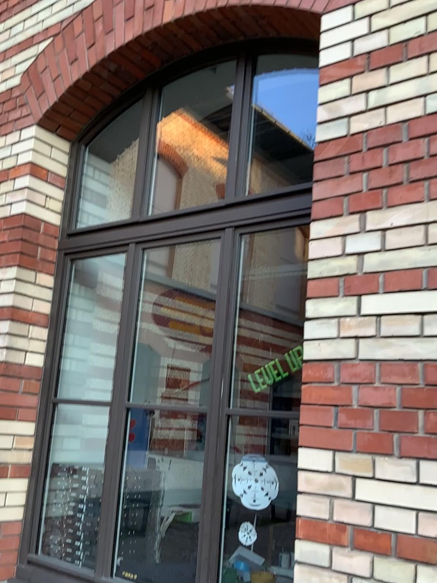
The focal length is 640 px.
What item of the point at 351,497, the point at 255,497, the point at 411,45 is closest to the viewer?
the point at 351,497

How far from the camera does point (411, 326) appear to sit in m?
1.91

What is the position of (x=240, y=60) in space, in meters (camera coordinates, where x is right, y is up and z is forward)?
(0.11, 1.11, 3.09)

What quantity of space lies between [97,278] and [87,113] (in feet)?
2.95

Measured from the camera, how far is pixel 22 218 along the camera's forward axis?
3375mm

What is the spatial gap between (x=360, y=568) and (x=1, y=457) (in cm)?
195

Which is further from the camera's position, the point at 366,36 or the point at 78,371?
the point at 78,371

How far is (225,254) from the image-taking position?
2655mm

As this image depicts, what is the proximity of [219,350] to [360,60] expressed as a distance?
120 cm

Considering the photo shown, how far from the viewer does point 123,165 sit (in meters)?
3.87

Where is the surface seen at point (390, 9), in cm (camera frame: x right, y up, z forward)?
(58, 95, 219)

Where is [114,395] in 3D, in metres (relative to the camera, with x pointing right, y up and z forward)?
(-0.48, -0.48, 2.93)

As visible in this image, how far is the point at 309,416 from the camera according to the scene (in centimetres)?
205

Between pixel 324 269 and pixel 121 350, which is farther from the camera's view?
pixel 121 350

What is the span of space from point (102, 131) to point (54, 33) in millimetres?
579

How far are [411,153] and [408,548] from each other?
1.18 metres

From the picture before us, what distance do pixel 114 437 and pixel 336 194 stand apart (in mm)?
1509

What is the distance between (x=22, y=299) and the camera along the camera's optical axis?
3.27 meters

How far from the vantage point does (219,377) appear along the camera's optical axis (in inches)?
101

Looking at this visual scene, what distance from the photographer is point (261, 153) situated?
4796 millimetres

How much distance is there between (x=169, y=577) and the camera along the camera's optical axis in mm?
2760

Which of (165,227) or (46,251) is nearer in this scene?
(165,227)

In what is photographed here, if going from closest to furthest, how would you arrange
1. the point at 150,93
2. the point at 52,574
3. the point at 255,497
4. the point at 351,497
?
the point at 351,497
the point at 255,497
the point at 52,574
the point at 150,93
